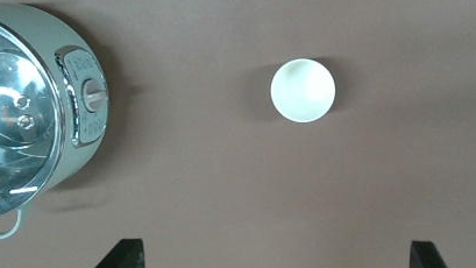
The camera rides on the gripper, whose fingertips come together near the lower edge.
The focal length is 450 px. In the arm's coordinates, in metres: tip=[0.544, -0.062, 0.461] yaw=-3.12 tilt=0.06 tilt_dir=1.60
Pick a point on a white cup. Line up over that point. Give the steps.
White cup: pixel (303, 86)
Going straight down, the gripper lands at: (297, 95)
Error right in the picture ≈ 0.007 m
Error up in the picture ≈ 0.011 m
Picture right, in the arm's axes = (cos(yaw), sin(yaw)) = (cos(-3.12), sin(-3.12)) = (-1.000, -0.022)
Picture up, in the arm's axes = (-sin(yaw), cos(yaw)) = (0.022, -1.000)
Move = error right * picture right + error up * picture up = 0.007 * (-1.000, -0.022) + 0.011 * (0.022, -1.000) = (-0.007, -0.011) m
New position = tip + move = (0.544, -0.062) + (-0.007, -0.011) = (0.537, -0.073) m
Length of the move = sqrt((-0.007)^2 + (-0.011)^2) = 0.013 m
Lined up already (within 0.02 m)? 0.013 < 0.02, so yes
